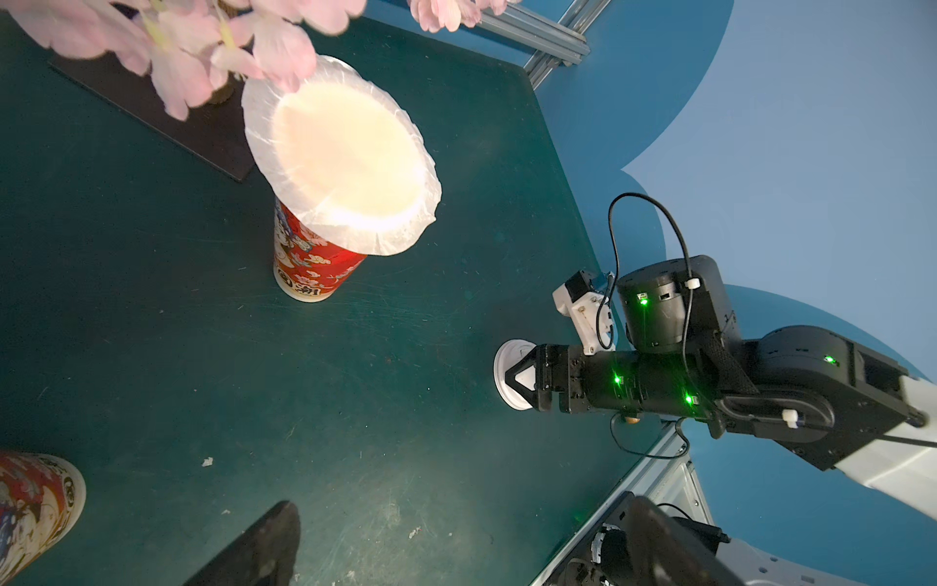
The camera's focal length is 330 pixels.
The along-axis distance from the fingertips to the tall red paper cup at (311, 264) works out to 0.163 m.
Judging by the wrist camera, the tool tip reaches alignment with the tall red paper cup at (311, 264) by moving up.
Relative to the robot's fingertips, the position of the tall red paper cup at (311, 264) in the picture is higher.
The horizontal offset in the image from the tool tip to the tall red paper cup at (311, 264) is 0.109 m left.
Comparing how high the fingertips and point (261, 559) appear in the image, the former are higher.
